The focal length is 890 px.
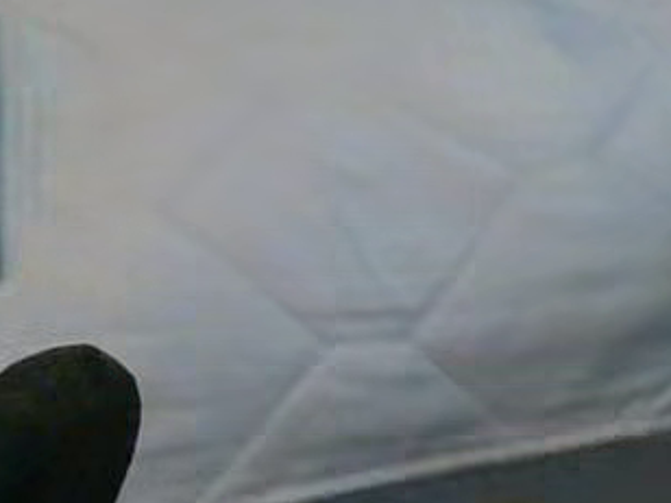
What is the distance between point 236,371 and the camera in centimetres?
37.5

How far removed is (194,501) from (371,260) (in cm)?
13.0

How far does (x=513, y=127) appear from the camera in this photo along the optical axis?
41.0 centimetres

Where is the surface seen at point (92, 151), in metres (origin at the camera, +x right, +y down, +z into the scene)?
(-0.115, -0.047, 0.431)

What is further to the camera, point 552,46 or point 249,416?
point 552,46

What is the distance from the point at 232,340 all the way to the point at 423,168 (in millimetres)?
115

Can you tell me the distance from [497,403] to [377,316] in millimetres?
67

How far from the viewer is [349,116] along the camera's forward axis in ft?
1.393

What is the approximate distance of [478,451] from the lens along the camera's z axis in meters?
0.398

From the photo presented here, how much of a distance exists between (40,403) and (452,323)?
0.309m

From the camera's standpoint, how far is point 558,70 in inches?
16.78

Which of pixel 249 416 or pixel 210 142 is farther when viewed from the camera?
pixel 210 142

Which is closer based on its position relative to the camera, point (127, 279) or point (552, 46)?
point (127, 279)

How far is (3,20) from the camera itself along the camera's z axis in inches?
20.12

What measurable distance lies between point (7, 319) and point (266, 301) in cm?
11.1

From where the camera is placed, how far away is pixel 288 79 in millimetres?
446

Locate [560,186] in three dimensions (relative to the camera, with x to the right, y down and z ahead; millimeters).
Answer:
(99, -28, 394)

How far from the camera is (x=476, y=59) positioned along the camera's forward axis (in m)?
0.437

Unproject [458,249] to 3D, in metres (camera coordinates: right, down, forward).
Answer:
(0.053, 0.000, 0.386)

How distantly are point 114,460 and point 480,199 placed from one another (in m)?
0.315

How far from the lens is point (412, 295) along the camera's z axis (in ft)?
1.252
